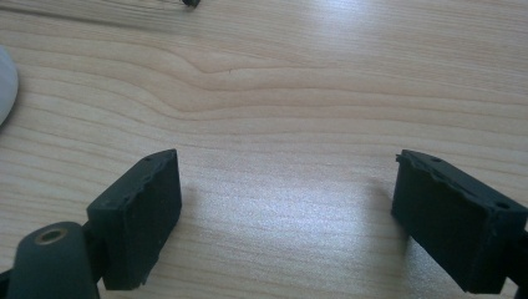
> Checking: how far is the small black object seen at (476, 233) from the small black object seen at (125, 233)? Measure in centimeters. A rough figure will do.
9 cm
